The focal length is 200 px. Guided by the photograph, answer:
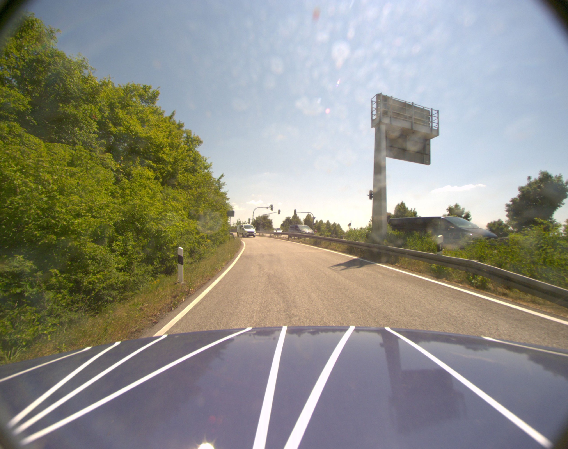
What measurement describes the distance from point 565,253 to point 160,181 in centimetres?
1470

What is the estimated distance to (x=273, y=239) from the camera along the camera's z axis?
24.9 meters

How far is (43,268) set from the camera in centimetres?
344

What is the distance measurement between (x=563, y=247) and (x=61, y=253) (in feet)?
36.6

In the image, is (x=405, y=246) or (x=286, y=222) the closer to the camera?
(x=405, y=246)

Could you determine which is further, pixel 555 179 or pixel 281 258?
pixel 555 179

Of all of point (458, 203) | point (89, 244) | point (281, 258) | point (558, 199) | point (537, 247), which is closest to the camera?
point (89, 244)

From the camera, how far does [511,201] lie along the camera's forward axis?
2309 cm

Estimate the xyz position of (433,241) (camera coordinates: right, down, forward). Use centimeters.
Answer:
(594, 59, 797)

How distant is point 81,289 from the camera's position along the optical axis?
3752 mm

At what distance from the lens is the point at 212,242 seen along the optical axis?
1165 cm

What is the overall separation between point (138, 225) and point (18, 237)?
288 cm

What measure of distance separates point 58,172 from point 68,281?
8.79 ft

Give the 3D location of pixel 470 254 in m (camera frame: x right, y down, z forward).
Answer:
(5.88, 0.89, 6.33)

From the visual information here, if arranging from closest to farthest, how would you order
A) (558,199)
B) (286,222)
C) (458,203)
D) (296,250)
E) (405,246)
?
1. (405,246)
2. (296,250)
3. (558,199)
4. (458,203)
5. (286,222)

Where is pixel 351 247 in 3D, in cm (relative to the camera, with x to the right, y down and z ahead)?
(355, 112, 1074)

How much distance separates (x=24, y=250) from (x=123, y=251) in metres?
2.29

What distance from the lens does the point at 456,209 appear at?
38983mm

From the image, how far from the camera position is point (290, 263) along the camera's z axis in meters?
9.08

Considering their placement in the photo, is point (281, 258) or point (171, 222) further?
point (281, 258)

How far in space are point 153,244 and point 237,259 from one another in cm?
488

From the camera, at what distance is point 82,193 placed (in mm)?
3919

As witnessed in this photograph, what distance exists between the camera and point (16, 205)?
10.5 ft
